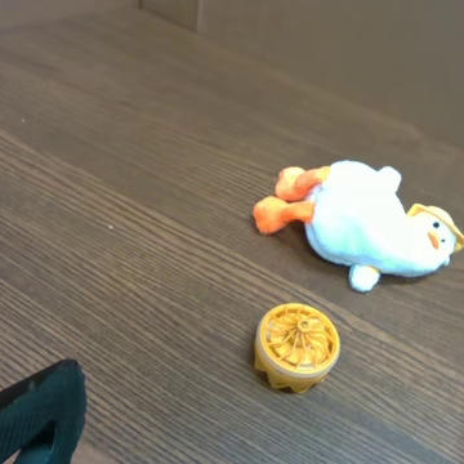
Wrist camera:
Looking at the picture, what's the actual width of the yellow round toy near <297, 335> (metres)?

Looks like 0.050 m.

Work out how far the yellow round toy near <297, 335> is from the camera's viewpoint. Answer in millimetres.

Close to 251 mm.

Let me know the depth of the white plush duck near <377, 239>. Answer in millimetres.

The camera is 310 mm from the white plush duck near <377, 239>.

